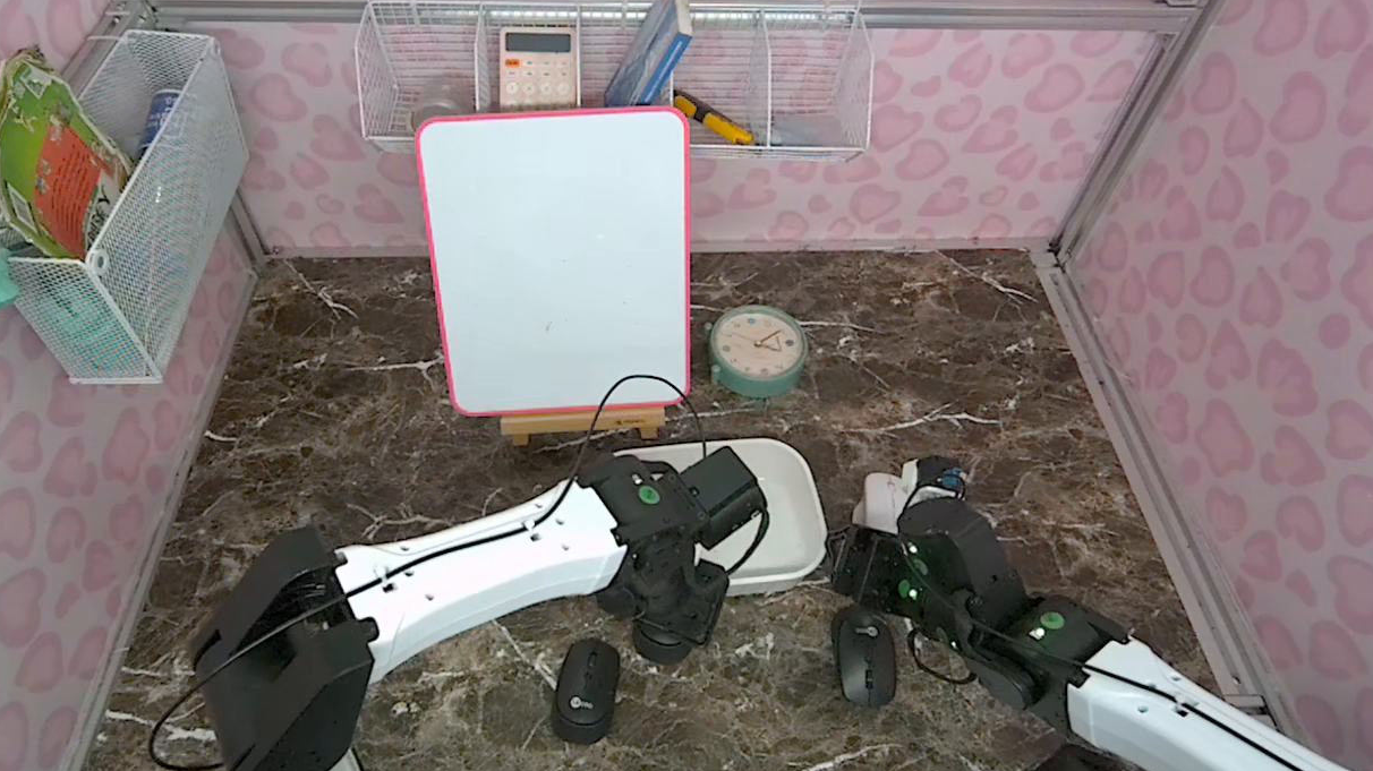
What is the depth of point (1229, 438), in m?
0.97
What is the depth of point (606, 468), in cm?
59.4
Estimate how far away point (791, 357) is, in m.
1.07
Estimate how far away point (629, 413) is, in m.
0.98
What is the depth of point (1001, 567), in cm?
64.3
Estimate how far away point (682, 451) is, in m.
0.94
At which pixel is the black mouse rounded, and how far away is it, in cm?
(869, 639), 84.9 cm
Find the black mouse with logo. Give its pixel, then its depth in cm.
(591, 670), 83.9 cm
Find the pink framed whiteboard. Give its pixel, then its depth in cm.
(542, 318), 94.2 cm
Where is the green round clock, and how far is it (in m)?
(757, 351), 1.080 m
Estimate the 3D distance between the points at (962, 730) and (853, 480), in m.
0.28
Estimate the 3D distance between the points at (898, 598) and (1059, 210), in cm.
75.1
